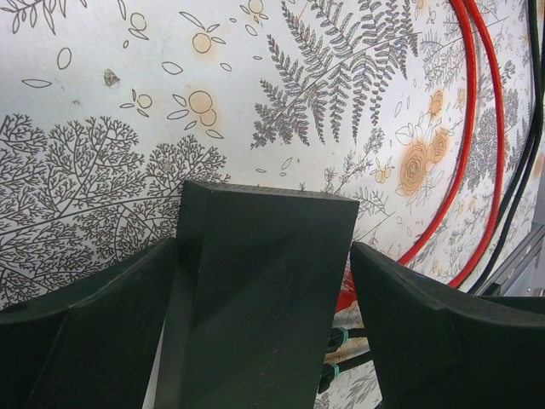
- Can you tell me which is farther away, pixel (43,175) or pixel (321,285)? Reply in plain English.
- Between pixel (43,175) and pixel (321,285), the one lying at greater depth is pixel (321,285).
- In this picture, how far from the camera is pixel (66,99)? Reply in plain English.
- The distance from the camera to pixel (66,99) comes out to 0.116 m.
- Please compute the straight-line distance between pixel (321,285) and pixel (287,188). Reply in plain English.
- As the crow flies, pixel (321,285) to pixel (287,188) is 0.057 m.
- Please compare pixel (122,47) and pixel (124,363) and say which is nearer to the camera. Reply in plain English.
- Measured from the camera, the closer of pixel (122,47) and pixel (124,363) is pixel (124,363).
- How far back from the lens is pixel (287,188)? Reply in plain English.
- Judging by eye, pixel (287,188) is 0.190 m from the camera.
- How much distance separates the camera from pixel (469,260)? Reply in plain English.
- The distance from the camera to pixel (469,260) is 0.405 m.
- What distance is there between pixel (124,363) and pixel (66,99)? Reply in plain English.
- The 3D distance between pixel (124,363) and pixel (66,99) comes to 0.090 m.
- Please give distance of pixel (43,175) from pixel (469,260). Reply in plain English.
- The straight-line distance between pixel (43,175) and pixel (469,260) is 0.444 m.
